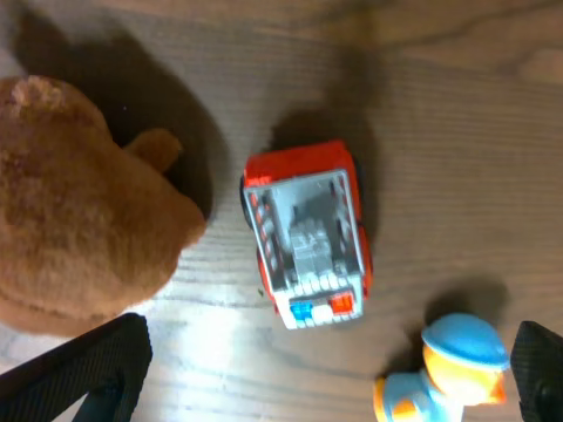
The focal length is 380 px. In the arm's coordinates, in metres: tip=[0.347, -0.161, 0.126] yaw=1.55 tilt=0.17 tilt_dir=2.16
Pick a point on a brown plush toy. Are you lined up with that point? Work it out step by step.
Brown plush toy: at (76, 226)
Where the gripper would land: (302, 237)
Gap right in the image ≈ -0.085 m
Gap up in the image ≈ 0.011 m
Image right, in the arm's axes = (cos(yaw), sin(yaw)) = (cos(1.55), sin(1.55)) = (0.021, 1.000)
Image up, in the arm's axes = (-sin(yaw), cos(yaw)) = (-1.000, 0.021)
Move = gap right * image right + gap up * image up = -0.085 * (0.021, 1.000) + 0.011 * (-1.000, 0.021) = (-0.013, -0.085) m
Target = tip + move = (0.347, -0.161) + (-0.013, -0.085) = (0.334, -0.246) m
Length of the move = sqrt((-0.013)^2 + (-0.085)^2) = 0.086 m
Lined up (within 0.02 m)? 0.086 >= 0.02, so no
